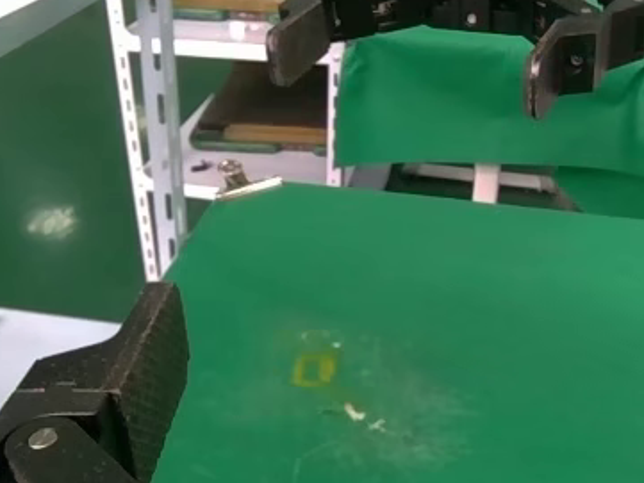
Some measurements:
Query: How far away from the viewer does the surface at [377, 423] sit (metres)? Number only.
Result: 0.543
Query: Roughly how far is the surface at [409, 464] from the surface at [234, 318] in the actual scene (metres)? Number only.
Result: 0.197
Query: Where along the depth axis is the surface at [409, 464], counting from the camera (metres)? Number only.
Result: 0.513
Query: What's the z-distance of the surface at [380, 148] from the camera (metres)? Number only.
Result: 1.419
Query: is the surface at [452, 271] closer than 0.3 m to the camera
Result: no
Query: How far into the scene is the surface at [607, 460], counting from the camera (metres)? Number only.
Result: 0.515
